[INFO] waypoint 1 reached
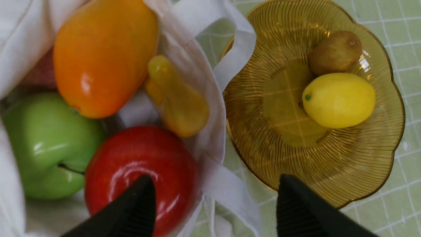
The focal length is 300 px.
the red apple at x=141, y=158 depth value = 0.186 m
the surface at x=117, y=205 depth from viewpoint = 0.089 m
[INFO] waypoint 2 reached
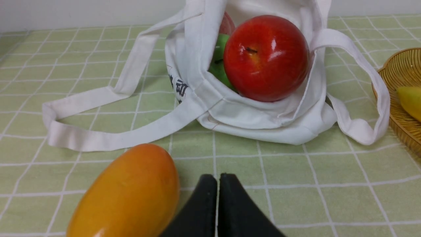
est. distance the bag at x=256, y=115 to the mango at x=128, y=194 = 0.144 m
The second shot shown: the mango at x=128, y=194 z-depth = 0.207 m
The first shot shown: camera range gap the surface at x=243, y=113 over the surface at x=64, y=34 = 0.151 m
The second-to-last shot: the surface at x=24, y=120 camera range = 0.200 m
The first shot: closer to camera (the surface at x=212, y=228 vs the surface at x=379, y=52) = The surface at x=212, y=228
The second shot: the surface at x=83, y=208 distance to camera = 0.198 m
